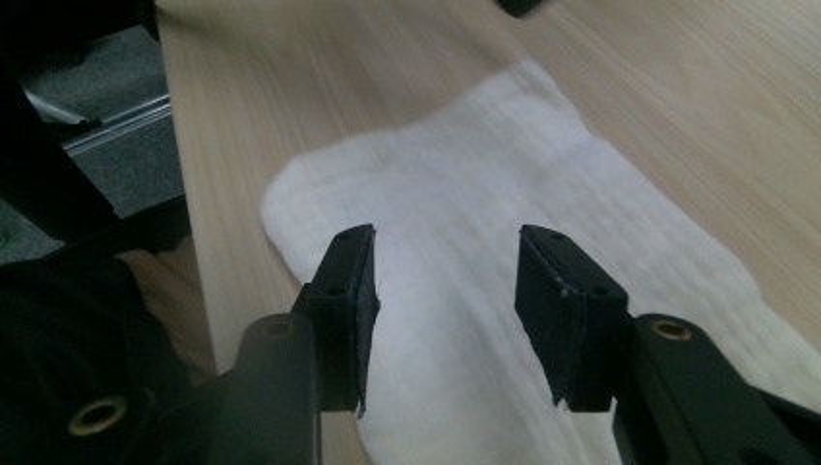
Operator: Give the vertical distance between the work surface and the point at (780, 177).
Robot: It's 0 mm up.
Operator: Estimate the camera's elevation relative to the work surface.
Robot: It's 159 mm up.
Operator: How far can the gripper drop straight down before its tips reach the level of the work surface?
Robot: The drop is 56 mm.
